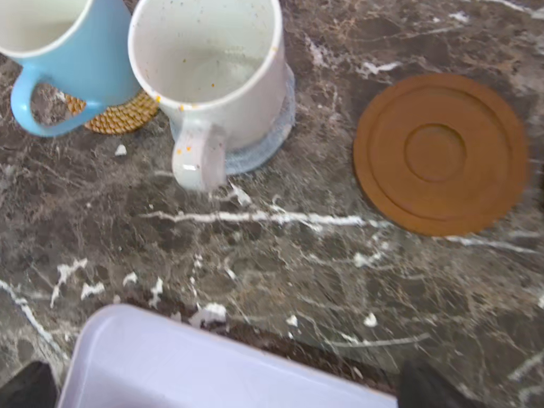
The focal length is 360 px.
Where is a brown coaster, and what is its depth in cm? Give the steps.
Location: (442, 153)
Opposite edges: (435, 73), (445, 236)
Apparent size = sqrt((445 - 435)**2 + (236 - 73)**2) = 163 px
Physical size ~ 10.9 cm
Distance = focal length * physical size / apparent size = 360 * 10.9 / 163 = 24.1 cm
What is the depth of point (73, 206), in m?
0.309
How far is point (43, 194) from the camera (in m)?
0.317
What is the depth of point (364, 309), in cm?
24.6
